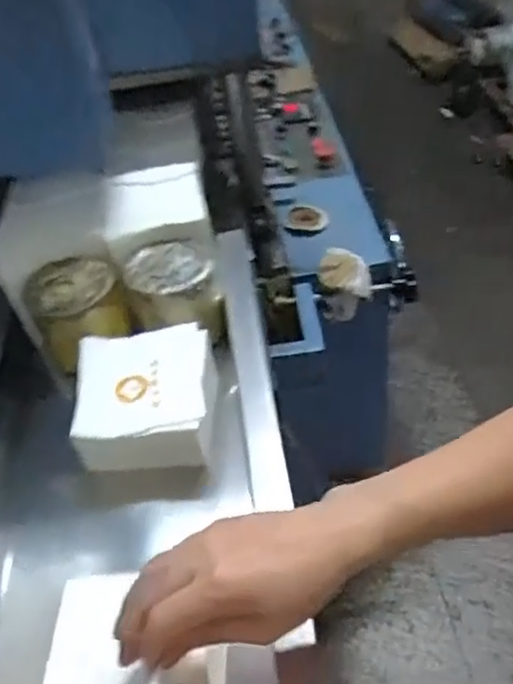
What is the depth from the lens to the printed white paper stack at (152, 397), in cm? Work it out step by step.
Edge pixels: (143, 332), (143, 469)
Physical size parallel to the image plane ≈ 13.3 cm
Size in the image = 469 − 332 = 137 px
Focal length ≈ 650 px
Distance = focal length × physical size / size in the image = 650 × 13.3 / 137 = 63.1 cm
